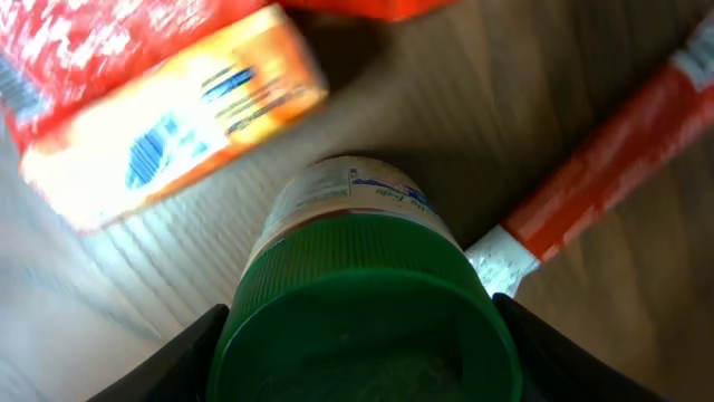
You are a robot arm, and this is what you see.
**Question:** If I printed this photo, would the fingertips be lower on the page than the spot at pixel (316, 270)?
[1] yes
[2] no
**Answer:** 1

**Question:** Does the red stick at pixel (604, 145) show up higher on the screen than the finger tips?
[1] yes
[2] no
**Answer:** 1

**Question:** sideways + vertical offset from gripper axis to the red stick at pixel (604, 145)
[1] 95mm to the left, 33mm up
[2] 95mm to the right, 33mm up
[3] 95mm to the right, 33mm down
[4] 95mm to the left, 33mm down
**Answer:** 2

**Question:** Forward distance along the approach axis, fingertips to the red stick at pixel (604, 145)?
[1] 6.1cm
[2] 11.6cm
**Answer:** 1

